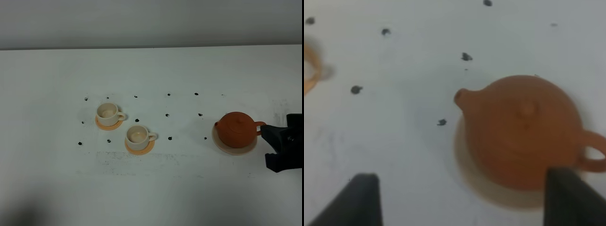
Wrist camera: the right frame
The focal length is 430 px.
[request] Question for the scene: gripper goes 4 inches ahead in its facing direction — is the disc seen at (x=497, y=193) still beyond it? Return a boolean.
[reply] true
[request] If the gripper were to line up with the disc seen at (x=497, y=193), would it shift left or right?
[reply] right
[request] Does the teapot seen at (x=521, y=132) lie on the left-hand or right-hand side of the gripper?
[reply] right
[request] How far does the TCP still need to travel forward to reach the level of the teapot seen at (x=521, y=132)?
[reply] about 6.3 inches
